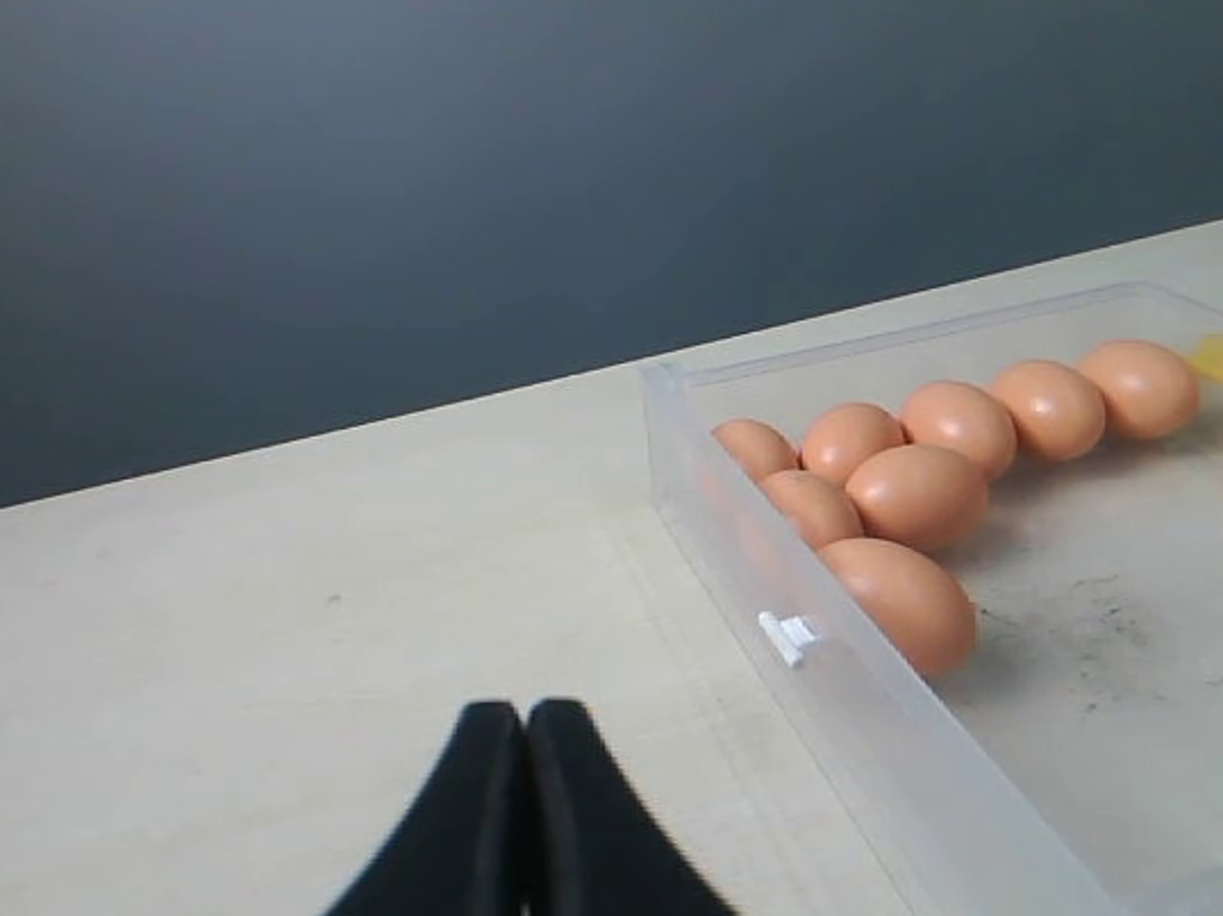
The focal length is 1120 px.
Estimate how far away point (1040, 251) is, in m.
1.100
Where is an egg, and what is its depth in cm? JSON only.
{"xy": [914, 601], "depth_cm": 35.5}
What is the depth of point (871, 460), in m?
0.433
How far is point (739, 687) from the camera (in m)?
0.394
